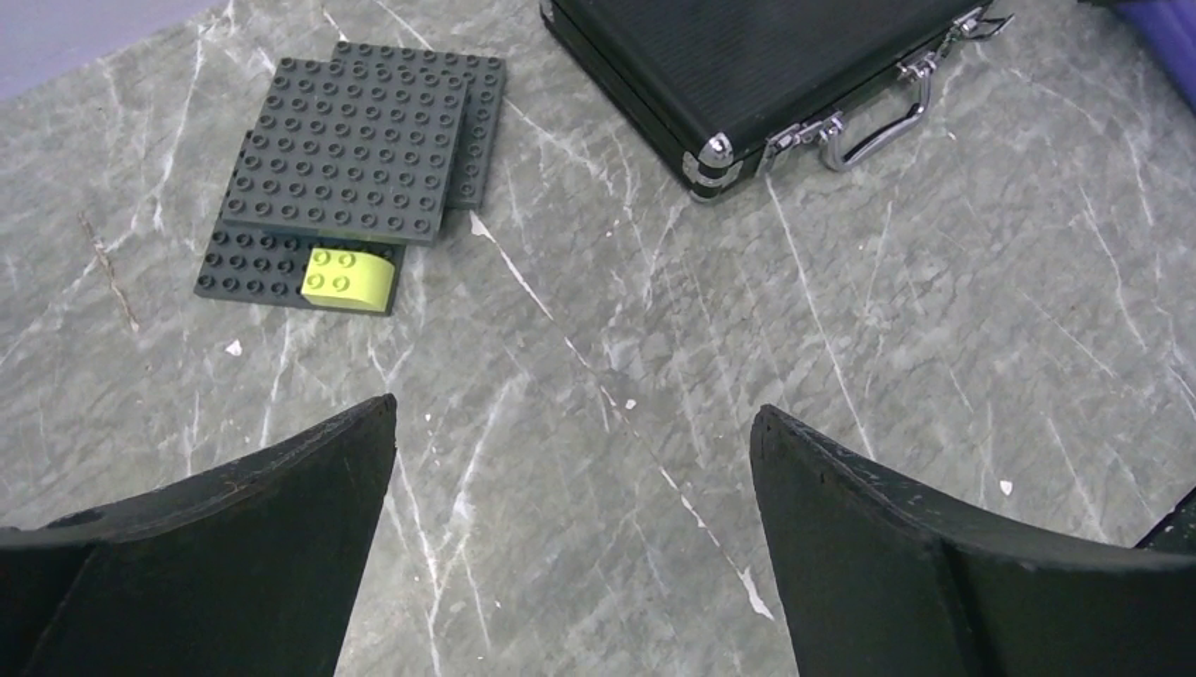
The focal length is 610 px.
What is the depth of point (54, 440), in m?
0.371
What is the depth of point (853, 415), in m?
0.395
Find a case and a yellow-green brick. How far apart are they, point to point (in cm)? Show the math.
Case: at (763, 58), depth ~ 39.9 cm
Yellow-green brick: at (346, 277), depth ~ 37.9 cm
Difference across the image ~ 30.4 cm
Depth difference = 39.9 - 37.9 = 2.0 cm
Distance = sqrt(difference across the image**2 + depth difference**2) = sqrt(30.4**2 + 2.0**2) = 30.5 cm
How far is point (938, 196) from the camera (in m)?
0.449
